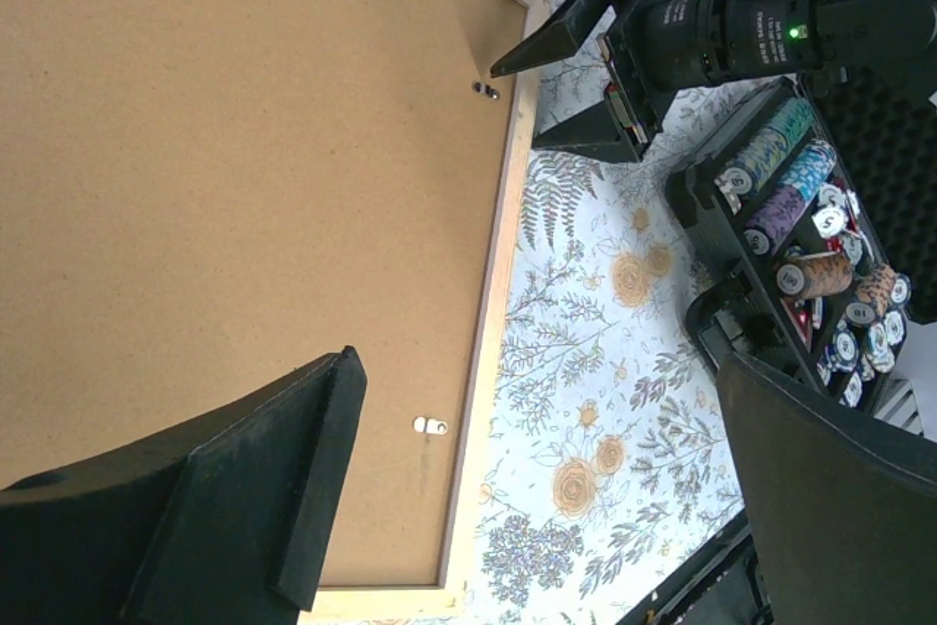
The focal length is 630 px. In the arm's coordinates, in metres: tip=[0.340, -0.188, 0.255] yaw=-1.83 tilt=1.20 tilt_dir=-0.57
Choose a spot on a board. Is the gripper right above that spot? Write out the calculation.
Board: at (188, 144)
Where the gripper would land: (261, 391)
Offset right in the picture ~ -0.050 m
Offset up in the picture ~ 0.126 m
Picture right, in the arm's axes = (cos(yaw), sin(yaw)) = (cos(-1.83), sin(-1.83)) = (-0.256, -0.967)
Picture up, in the arm's axes = (-sin(yaw), cos(yaw)) = (0.967, -0.256)
Move = offset right * picture right + offset up * picture up = -0.050 * (-0.256, -0.967) + 0.126 * (0.967, -0.256) = (0.135, 0.016) m
Goal = tip + move = (0.340, -0.188) + (0.135, 0.016) = (0.475, -0.172) m
Length of the move = sqrt(0.135**2 + 0.016**2) = 0.136 m
Lined up (within 0.02 m)? 0.136 >= 0.02, so no
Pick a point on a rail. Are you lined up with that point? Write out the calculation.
Rail: at (495, 318)
Where the gripper would land: (261, 391)
Offset right in the picture ~ 0.144 m
Offset up in the picture ~ 0.053 m
Picture right, in the arm's axes = (cos(yaw), sin(yaw)) = (cos(-1.83), sin(-1.83)) = (-0.256, -0.967)
Picture up, in the arm's axes = (-sin(yaw), cos(yaw)) = (0.967, -0.256)
Move = offset right * picture right + offset up * picture up = 0.144 * (-0.256, -0.967) + 0.053 * (0.967, -0.256) = (0.014, -0.153) m
Goal = tip + move = (0.340, -0.188) + (0.014, -0.153) = (0.354, -0.341) m
Length of the move = sqrt(0.014**2 + (-0.153)**2) = 0.154 m
Lined up (within 0.02 m)? 0.154 >= 0.02, so no
